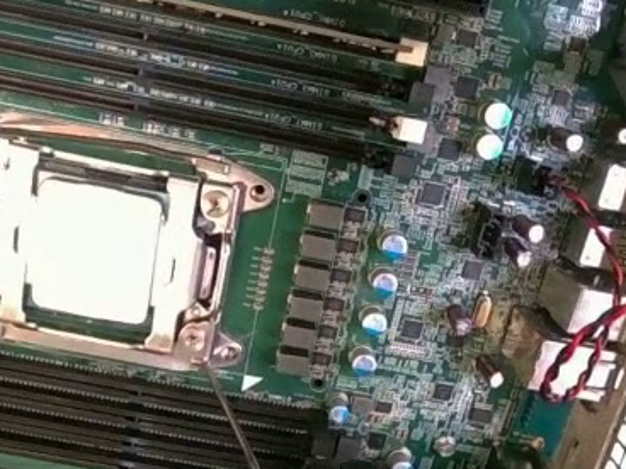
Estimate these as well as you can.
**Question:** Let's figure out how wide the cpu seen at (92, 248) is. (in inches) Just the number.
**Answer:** 1.6

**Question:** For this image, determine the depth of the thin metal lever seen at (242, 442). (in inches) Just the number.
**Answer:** 9.1

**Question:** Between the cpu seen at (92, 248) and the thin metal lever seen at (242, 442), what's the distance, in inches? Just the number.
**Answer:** 3.3

